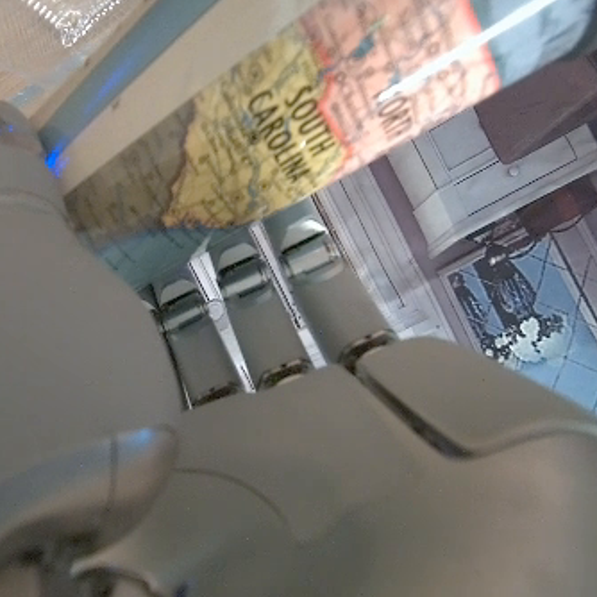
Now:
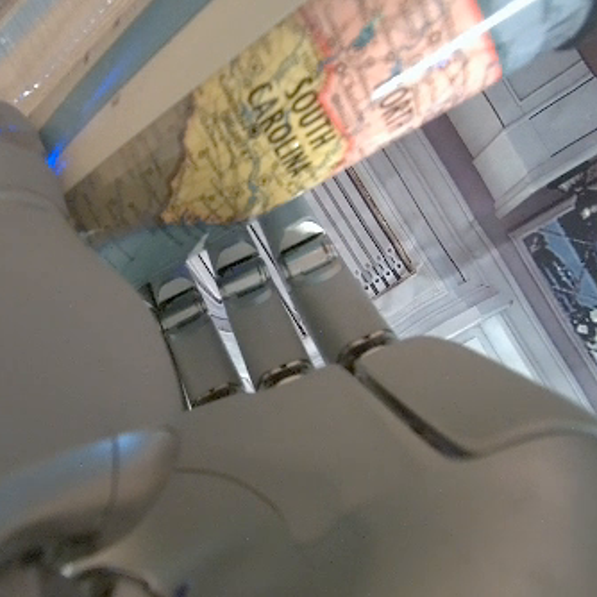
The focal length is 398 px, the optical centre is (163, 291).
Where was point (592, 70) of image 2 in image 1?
[498, 155]
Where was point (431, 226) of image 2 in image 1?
[380, 259]
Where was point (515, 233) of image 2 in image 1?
[442, 271]
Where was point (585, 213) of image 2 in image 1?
[492, 261]
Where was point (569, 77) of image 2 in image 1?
[482, 158]
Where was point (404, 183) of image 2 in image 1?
[361, 222]
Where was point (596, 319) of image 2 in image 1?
[498, 345]
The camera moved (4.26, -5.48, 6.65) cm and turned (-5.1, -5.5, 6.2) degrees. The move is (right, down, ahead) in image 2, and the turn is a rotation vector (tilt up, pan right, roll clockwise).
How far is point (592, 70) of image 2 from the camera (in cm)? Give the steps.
Same point in image 1: (498, 155)
Lens distortion: small, but non-square pixels can throw off triangulation
Depth ≈ 36.5 cm
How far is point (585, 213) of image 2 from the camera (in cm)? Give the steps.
Same point in image 1: (492, 261)
Lens distortion: small, but non-square pixels can throw off triangulation
Depth ≈ 38.6 cm
